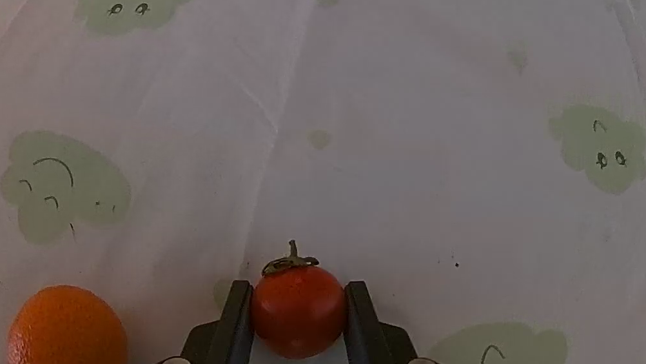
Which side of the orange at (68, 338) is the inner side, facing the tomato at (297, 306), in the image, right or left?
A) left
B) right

B

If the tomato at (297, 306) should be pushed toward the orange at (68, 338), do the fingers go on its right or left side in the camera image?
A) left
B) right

B

